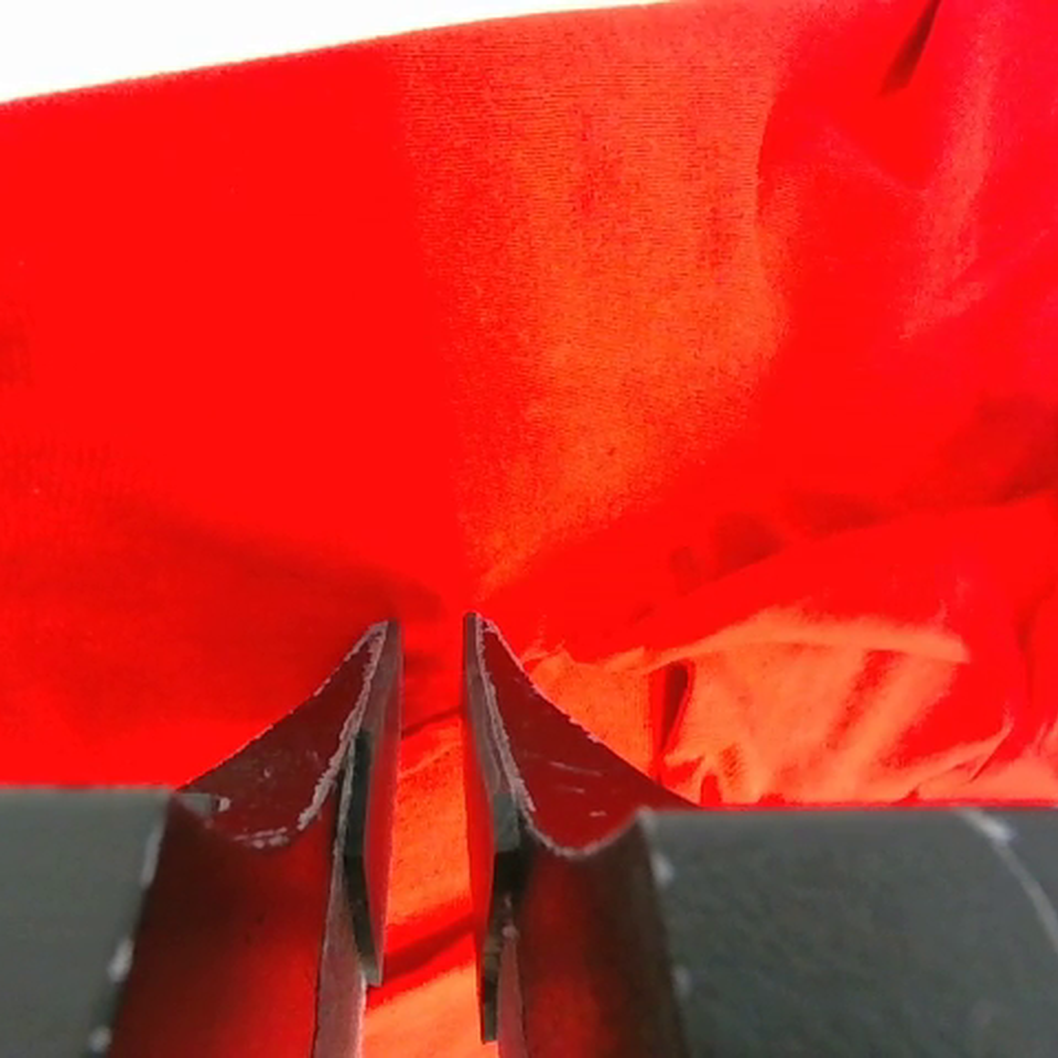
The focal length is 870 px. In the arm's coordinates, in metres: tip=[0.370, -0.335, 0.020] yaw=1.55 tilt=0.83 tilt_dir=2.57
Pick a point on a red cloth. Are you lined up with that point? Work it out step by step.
Red cloth: pixel (679, 336)
Spot straight below the gripper: (412, 632)
Gap right in the picture ~ 0.057 m
Gap up in the picture ~ 0.052 m
Picture right, in the arm's axes = (cos(yaw), sin(yaw)) = (cos(1.55), sin(1.55)) = (0.021, 1.000)
Picture up, in the arm's axes = (-sin(yaw), cos(yaw)) = (-1.000, 0.021)
Move = gap right * picture right + gap up * picture up = 0.057 * (0.021, 1.000) + 0.052 * (-1.000, 0.021) = (-0.051, 0.058) m
Goal = tip + move = (0.370, -0.335) + (-0.051, 0.058) = (0.319, -0.277) m
Distance to move = sqrt((-0.051)**2 + 0.058**2) = 0.077 m
Lined up (within 0.02 m)? 0.077 >= 0.02, so no
